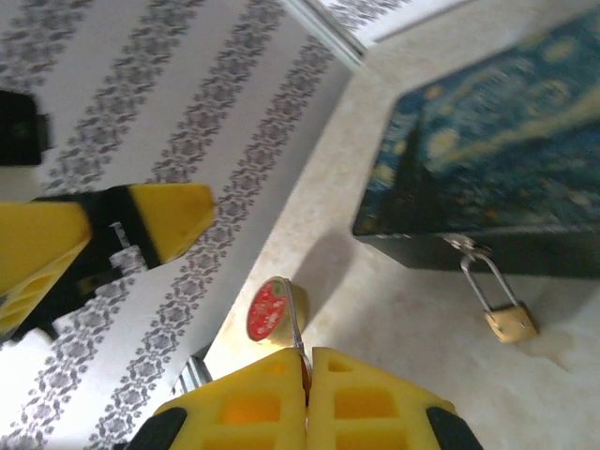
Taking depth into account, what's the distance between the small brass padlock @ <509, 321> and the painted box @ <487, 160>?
approx. 12.1 cm

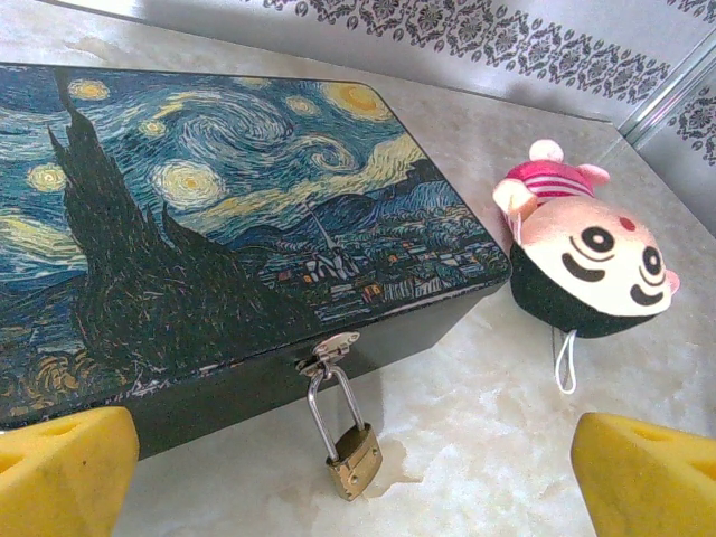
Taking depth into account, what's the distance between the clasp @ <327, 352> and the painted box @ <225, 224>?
approx. 7.1 cm

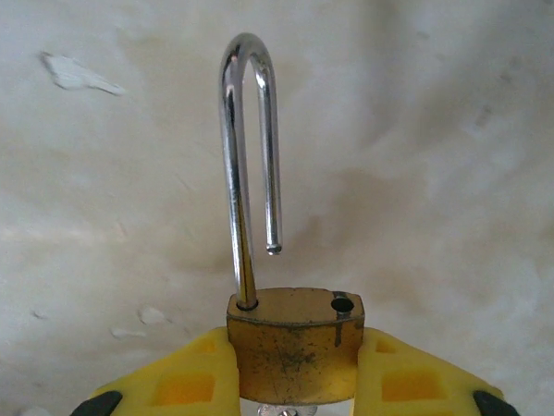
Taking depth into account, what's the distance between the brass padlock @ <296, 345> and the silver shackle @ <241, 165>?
approx. 4.0 cm

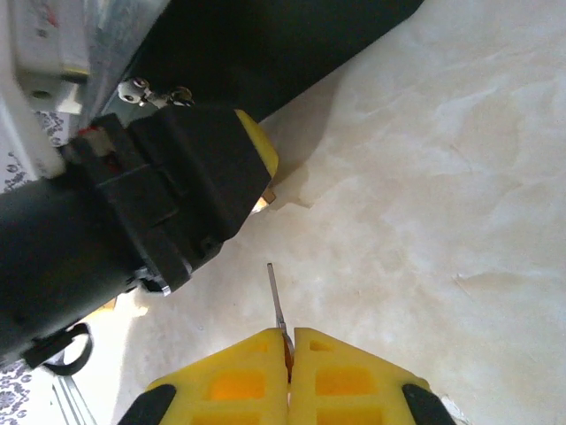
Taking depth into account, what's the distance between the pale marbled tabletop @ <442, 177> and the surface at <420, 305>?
approx. 4.9 cm

